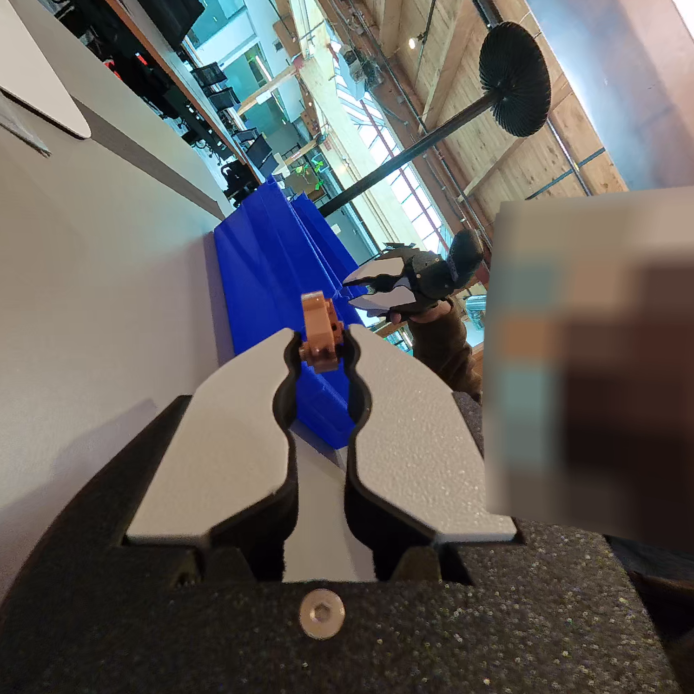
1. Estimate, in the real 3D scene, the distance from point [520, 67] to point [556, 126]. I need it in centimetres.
Somewhere around 282.0 cm.
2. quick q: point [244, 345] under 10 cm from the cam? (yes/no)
no
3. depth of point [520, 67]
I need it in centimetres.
The camera is 145.7 cm from point [520, 67].
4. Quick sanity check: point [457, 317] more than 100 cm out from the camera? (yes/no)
no
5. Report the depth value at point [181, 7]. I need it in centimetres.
Maybe 248.9 cm.
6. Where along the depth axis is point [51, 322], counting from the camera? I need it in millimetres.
The camera is 150 mm from point [51, 322].
